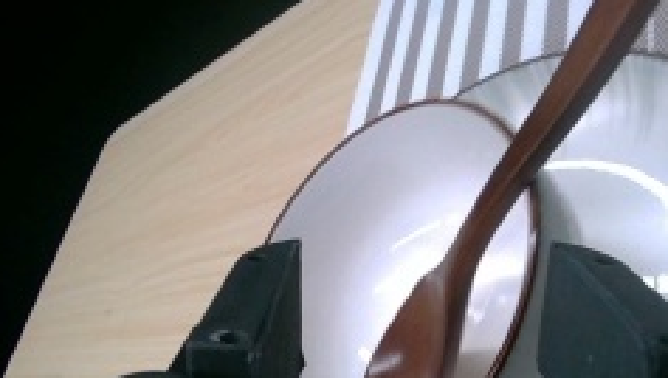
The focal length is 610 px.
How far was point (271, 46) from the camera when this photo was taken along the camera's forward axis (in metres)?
0.523

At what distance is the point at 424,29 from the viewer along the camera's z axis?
0.357 m

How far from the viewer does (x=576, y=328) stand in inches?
3.36

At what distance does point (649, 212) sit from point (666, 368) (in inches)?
5.34

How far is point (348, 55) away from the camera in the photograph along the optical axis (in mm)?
411

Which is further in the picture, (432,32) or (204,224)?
(204,224)

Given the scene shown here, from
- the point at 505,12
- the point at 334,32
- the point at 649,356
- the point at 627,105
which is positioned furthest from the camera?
the point at 334,32

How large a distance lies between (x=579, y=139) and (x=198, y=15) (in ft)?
5.087

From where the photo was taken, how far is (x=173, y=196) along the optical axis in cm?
52.8

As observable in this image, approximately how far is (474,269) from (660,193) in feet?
0.237

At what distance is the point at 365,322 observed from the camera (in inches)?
8.34

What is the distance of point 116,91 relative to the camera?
149.7 cm

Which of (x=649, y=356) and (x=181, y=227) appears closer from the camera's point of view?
(x=649, y=356)

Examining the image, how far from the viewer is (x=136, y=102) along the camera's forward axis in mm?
1525

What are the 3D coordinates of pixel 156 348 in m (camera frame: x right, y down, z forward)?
(-0.121, 0.109, 0.416)

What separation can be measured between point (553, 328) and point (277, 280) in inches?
1.71

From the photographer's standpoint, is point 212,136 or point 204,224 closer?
point 204,224

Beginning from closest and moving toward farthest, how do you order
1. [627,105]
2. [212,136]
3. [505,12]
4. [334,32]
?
[627,105] → [505,12] → [334,32] → [212,136]

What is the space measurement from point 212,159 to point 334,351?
0.316m

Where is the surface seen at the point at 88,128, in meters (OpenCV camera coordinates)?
(-0.555, -0.134, 1.429)

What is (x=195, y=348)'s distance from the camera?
0.232ft

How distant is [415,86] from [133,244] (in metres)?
0.320

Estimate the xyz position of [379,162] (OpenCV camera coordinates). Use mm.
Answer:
(15, -8, 203)
